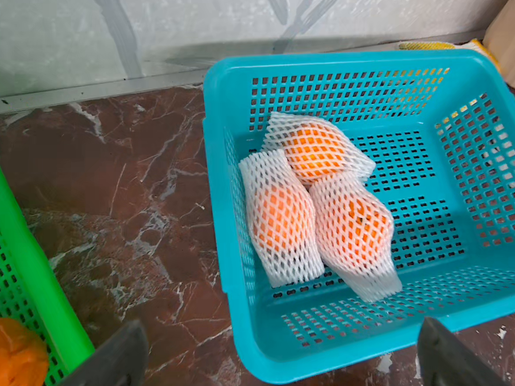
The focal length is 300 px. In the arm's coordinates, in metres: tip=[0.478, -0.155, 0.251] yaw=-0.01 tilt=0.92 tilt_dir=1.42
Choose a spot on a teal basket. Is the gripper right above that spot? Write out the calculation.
Teal basket: at (490, 248)
Where the gripper would land: (246, 325)
Error right in the image: about 0.299 m
Error up in the image: about 0.075 m
Image right, in the arm's axes = (cos(yaw), sin(yaw)) = (cos(-0.01), sin(-0.01)) = (1.000, -0.010)
Image up, in the arm's axes = (-sin(yaw), cos(yaw)) = (0.010, 1.000)
Move = error right * image right + error up * image up = 0.299 * (1.000, -0.010) + 0.075 * (0.010, 1.000) = (0.300, 0.072) m
Goal = tip + move = (0.478, -0.155) + (0.300, 0.072) = (0.778, -0.083) m
Distance to move = sqrt(0.300^2 + 0.072^2) = 0.309 m
Lined up (within 0.02 m)? 0.309 >= 0.02, so no
